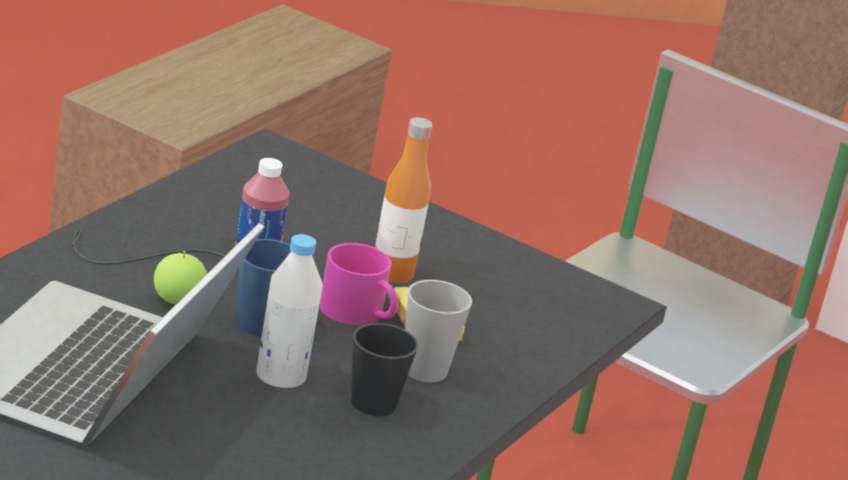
In this picture, how far from the camera is the cup at pixel (380,367)? No need to be exact. Answer: around 9 ft
the depth at the bottle at pixel (290,317)? No need to be exact. Answer: around 9 ft
How far back from the lens is the spot at pixel (270,382)? No need to be exact. Answer: around 9 ft
Let me know the depth of the spot at pixel (306,129). No need to be exact. Answer: around 16 ft
whats closer to the camera the spot at pixel (296,449) or the spot at pixel (467,213) Answer: the spot at pixel (296,449)
